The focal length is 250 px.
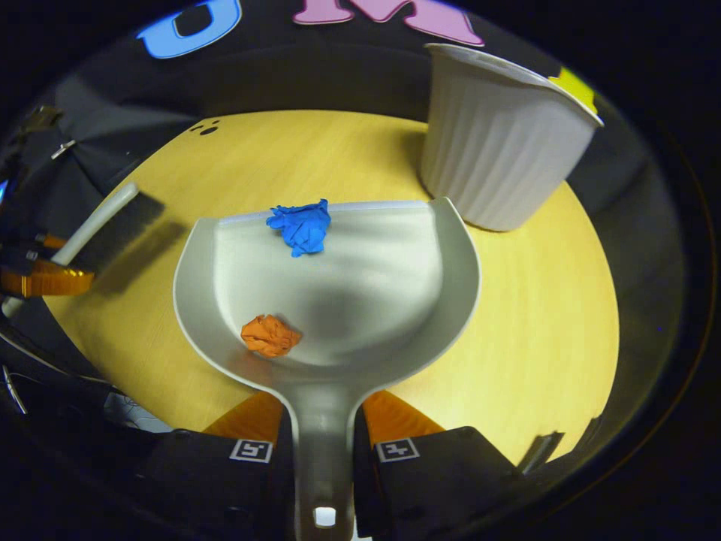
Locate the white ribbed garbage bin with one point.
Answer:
(501, 143)

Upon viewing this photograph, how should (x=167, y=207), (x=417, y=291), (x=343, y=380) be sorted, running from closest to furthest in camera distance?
(x=343, y=380), (x=417, y=291), (x=167, y=207)

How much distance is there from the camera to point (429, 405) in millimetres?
136

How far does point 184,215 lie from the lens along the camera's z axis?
0.738 feet

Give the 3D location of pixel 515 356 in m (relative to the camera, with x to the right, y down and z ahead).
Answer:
(0.136, 0.079, 0.160)

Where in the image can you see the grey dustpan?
(387, 293)

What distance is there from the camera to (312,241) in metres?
0.159

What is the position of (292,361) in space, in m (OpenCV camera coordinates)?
(-0.039, 0.062, 0.130)

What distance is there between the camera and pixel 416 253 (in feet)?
0.549

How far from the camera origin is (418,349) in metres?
0.126

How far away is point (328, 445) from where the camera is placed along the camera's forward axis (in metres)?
0.075

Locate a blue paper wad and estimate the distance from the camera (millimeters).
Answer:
(298, 225), 157 millimeters

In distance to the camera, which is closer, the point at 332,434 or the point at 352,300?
the point at 332,434

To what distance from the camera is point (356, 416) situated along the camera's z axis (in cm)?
8.7

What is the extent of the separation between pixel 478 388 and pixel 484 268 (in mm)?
118

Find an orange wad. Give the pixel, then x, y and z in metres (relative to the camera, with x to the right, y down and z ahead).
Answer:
(269, 335), at (-0.054, 0.045, 0.133)

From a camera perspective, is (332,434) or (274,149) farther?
(274,149)

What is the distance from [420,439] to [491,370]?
0.125m

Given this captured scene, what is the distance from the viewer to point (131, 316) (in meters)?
0.156

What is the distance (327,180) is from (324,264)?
14.9 cm

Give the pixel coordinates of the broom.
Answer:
(106, 221)

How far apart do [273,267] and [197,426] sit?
163mm
